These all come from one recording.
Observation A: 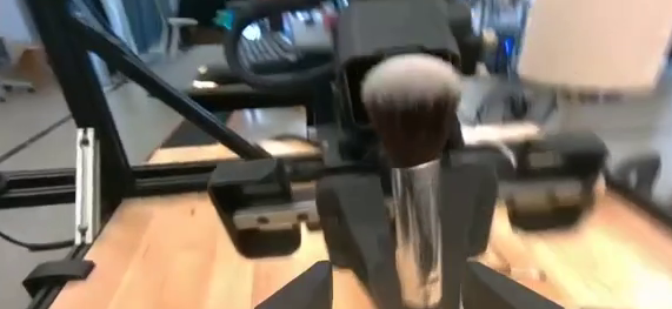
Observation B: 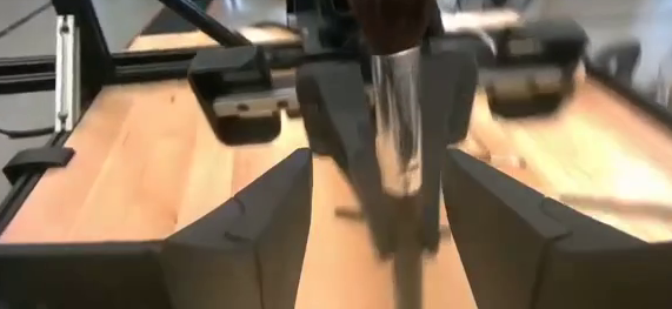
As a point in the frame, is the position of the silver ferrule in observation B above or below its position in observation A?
Above.

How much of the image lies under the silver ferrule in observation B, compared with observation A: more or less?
More.

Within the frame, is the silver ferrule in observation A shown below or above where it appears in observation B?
Below.

